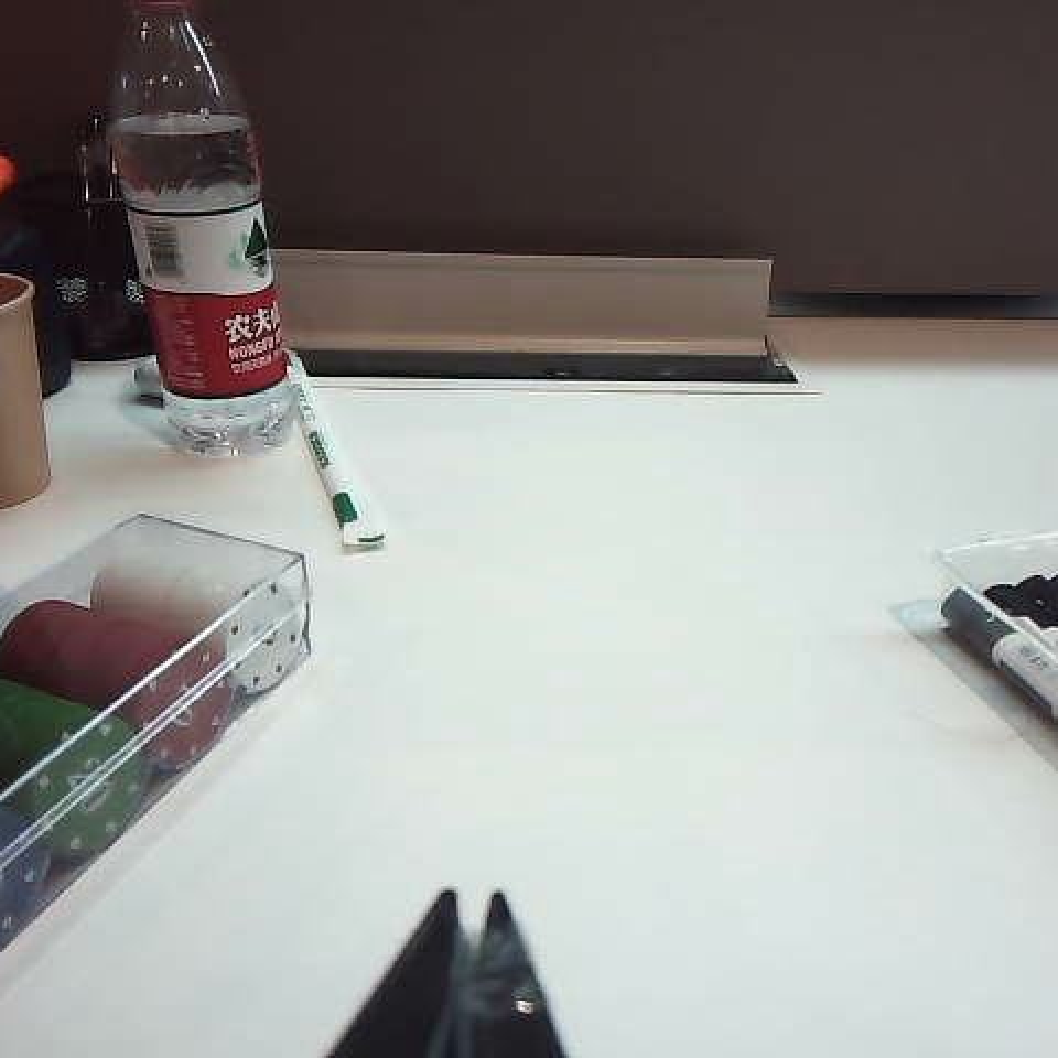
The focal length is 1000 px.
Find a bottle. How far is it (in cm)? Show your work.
Location: (181, 133)
Opposite edges: (132, 238), (262, 211)
Size in pixels = √((262 − 132)² + (238 − 211)²) = 133 px
Physical size ≈ 6.1 cm
Distance from the camera = focal length × physical size ÷ size in pixels = 1000 × 6.1 ÷ 133 = 45.9 cm
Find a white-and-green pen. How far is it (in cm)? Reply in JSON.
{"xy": [362, 530], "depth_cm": 45.4}
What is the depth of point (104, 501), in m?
0.478
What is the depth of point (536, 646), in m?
0.386
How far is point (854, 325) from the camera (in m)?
0.752
